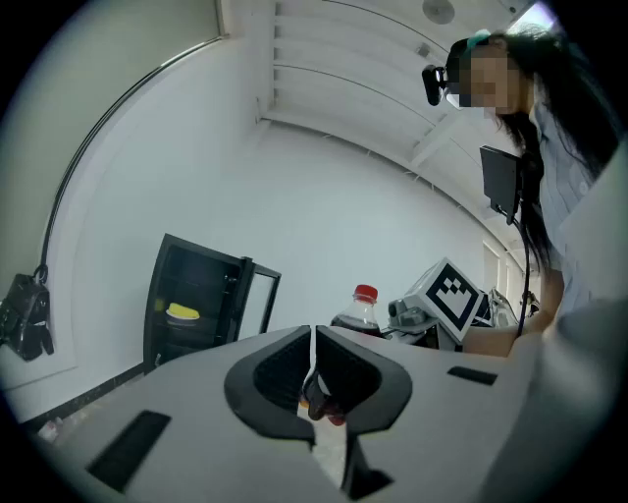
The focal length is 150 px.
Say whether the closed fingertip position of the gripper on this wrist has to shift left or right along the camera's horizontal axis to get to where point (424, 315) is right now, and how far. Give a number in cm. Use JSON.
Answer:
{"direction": "right", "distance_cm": 10.4}

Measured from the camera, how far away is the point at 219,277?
65.9cm

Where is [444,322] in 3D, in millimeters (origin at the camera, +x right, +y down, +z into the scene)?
(118, 65, 101)

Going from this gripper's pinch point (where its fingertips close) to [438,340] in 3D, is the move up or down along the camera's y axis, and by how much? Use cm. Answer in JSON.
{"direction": "down", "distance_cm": 2.6}

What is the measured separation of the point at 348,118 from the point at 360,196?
1.05 metres

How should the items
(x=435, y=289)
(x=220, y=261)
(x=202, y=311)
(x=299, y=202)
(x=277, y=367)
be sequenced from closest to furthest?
(x=277, y=367)
(x=435, y=289)
(x=220, y=261)
(x=202, y=311)
(x=299, y=202)

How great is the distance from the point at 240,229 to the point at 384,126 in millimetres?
2032

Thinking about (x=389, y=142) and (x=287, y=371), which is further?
(x=389, y=142)

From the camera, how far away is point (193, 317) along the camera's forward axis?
0.61m

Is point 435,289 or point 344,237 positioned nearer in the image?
point 435,289

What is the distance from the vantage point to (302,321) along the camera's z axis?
120.4 centimetres

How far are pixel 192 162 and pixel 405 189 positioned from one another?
227.2 centimetres

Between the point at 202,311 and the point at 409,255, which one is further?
the point at 409,255

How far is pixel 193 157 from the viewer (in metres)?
0.80

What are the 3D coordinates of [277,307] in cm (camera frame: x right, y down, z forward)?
(-31.7, 47.1, 119.0)

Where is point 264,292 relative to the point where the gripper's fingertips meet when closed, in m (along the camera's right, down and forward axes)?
(-0.324, 0.204, 0.778)

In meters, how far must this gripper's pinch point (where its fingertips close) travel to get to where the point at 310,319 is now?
1.24

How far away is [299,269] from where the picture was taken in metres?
1.28

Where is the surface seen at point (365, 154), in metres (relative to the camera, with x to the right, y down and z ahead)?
(0.660, -1.258, 1.673)

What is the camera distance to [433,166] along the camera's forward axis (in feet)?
5.35

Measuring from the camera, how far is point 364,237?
1440 millimetres

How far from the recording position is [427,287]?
0.12 metres

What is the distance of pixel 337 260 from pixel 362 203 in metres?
0.69

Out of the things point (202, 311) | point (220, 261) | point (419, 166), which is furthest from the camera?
point (419, 166)

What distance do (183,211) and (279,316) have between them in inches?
45.19

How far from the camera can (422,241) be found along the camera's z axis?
1575 mm

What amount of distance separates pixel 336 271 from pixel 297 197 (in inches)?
31.40
